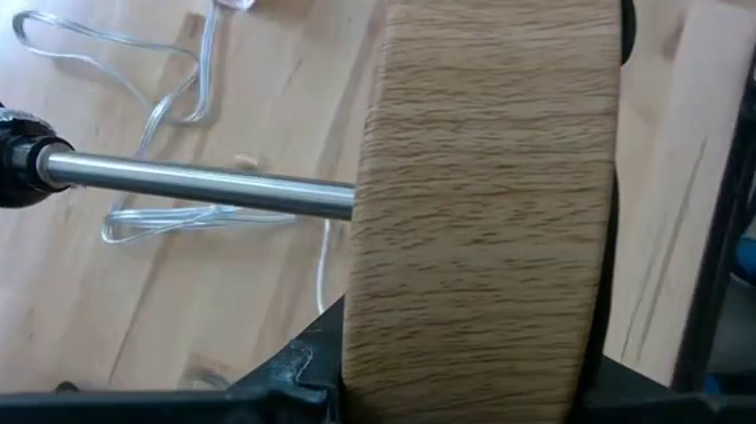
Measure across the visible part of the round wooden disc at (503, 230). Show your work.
Real span: about 3.8 cm
Edges: (354, 217), (605, 239)
Span in pixels = sqrt((605 - 354)^2 + (239 - 217)^2) = 252 px
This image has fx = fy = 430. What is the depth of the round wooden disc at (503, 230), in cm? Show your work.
Distance from the camera = focal length * real span / span in pixels = 430 * 3.8 / 252 = 6.5 cm
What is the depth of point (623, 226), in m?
0.31
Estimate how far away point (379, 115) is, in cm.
6.7
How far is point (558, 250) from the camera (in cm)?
6.4
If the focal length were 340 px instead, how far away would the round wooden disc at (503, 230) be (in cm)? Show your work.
Distance from the camera = focal length * real span / span in pixels = 340 * 3.8 / 252 = 5.1 cm
